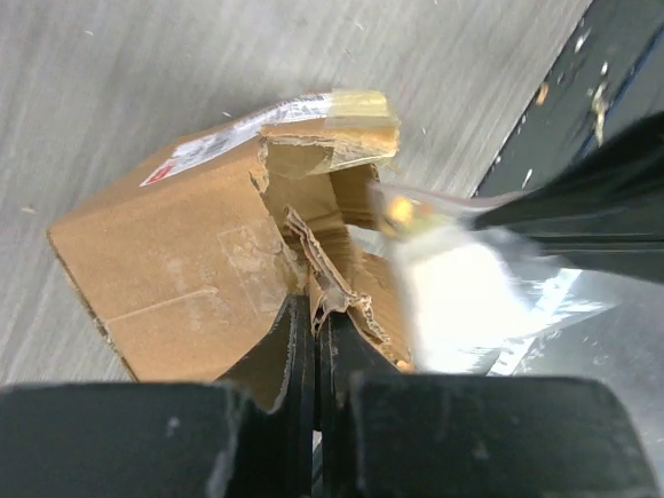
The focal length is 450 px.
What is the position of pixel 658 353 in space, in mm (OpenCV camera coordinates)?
(310, 99, 427)

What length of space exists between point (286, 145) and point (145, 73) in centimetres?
13.8

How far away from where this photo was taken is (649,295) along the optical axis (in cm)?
39.7

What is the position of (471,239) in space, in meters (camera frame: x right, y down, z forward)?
(0.050, -0.003, 0.161)

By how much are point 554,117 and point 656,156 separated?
181 mm

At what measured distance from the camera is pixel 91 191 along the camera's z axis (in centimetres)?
25.2

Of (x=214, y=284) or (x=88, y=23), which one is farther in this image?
(x=88, y=23)

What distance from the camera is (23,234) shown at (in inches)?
9.84

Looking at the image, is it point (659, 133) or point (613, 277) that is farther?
point (613, 277)

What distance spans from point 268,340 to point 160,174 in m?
0.10

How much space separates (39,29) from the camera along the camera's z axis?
0.719 feet

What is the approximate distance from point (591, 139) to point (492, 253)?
227 millimetres

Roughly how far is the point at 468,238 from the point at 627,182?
0.05 metres

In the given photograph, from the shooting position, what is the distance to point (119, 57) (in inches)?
9.15

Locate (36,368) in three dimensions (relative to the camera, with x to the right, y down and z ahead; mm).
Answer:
(-188, 75, 279)

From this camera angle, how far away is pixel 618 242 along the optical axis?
140 millimetres

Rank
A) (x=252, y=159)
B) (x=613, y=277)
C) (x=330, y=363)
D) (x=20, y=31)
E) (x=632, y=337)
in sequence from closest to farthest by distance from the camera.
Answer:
(x=330, y=363) < (x=252, y=159) < (x=20, y=31) < (x=613, y=277) < (x=632, y=337)

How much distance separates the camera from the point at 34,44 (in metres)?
0.22

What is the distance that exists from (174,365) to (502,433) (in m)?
0.15

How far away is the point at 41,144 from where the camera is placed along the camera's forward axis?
23.7cm

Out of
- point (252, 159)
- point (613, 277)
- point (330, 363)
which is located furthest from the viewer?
point (613, 277)

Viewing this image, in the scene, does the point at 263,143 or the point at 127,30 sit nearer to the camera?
the point at 263,143

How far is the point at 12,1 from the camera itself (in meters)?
0.21
